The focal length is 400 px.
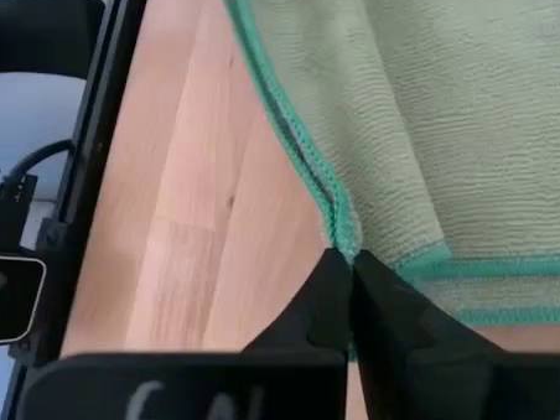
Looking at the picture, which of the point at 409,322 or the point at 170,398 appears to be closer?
the point at 170,398

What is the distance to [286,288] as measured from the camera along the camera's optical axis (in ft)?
0.565

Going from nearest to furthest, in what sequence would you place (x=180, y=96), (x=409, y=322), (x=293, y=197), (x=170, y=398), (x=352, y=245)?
(x=170, y=398) < (x=409, y=322) < (x=352, y=245) < (x=293, y=197) < (x=180, y=96)

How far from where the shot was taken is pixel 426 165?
13.6 centimetres

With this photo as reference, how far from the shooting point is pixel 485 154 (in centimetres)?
13.1

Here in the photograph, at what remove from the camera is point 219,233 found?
19.4 cm

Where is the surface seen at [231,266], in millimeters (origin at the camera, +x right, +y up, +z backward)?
(-22, -26, -188)

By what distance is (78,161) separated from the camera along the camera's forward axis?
24.0 centimetres

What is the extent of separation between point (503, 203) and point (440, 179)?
22 millimetres

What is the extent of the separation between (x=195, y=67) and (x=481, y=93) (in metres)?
0.148

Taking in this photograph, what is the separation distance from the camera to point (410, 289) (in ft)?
0.254

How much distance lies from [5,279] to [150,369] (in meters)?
0.209

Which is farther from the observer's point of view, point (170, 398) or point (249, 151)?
point (249, 151)

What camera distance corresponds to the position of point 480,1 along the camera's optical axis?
14.1cm

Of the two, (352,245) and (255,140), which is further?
(255,140)

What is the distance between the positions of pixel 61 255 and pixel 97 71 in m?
0.108

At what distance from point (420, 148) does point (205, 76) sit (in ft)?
0.418

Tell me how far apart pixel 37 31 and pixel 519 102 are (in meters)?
0.858

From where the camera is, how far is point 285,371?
0.035 meters

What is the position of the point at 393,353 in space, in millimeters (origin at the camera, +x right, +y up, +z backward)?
(18, -23, -63)

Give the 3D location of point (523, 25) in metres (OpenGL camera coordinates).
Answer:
(0.087, 0.066, -0.135)

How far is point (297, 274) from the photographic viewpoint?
171mm

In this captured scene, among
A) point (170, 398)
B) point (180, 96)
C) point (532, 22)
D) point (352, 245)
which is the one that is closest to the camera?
point (170, 398)
